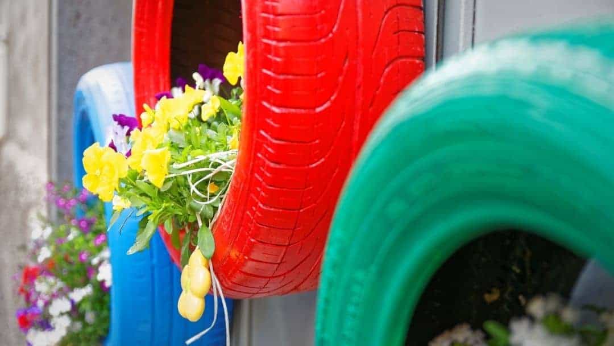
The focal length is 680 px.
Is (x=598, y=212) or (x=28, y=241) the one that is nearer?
(x=598, y=212)

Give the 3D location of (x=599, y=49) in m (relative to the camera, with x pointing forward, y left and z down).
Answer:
(0.41, -0.17, -0.07)

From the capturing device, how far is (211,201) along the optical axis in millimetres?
1034

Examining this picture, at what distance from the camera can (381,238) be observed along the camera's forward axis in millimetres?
559

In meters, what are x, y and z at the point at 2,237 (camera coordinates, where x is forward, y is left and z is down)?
(3.47, 1.55, 0.33)

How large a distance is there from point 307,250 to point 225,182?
7.8 inches

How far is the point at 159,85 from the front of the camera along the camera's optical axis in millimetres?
1426

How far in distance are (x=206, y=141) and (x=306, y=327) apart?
0.48 m

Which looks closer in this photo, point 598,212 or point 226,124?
point 598,212

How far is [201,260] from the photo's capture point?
40.3 inches

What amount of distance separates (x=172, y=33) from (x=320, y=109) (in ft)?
2.75

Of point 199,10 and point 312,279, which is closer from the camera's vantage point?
point 312,279

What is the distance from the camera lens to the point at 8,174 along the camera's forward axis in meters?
3.45

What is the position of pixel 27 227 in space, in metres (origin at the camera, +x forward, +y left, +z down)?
(3.12, 1.28, 0.25)

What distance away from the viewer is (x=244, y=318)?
164cm

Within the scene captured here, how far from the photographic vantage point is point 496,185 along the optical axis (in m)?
0.45

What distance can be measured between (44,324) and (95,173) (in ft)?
4.00

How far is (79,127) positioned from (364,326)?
4.90 feet

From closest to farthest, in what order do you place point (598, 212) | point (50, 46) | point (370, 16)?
1. point (598, 212)
2. point (370, 16)
3. point (50, 46)

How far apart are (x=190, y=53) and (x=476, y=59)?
1202 mm

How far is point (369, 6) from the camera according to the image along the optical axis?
0.84 meters

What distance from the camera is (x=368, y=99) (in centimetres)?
85

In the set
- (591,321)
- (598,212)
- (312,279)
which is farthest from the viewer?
(312,279)
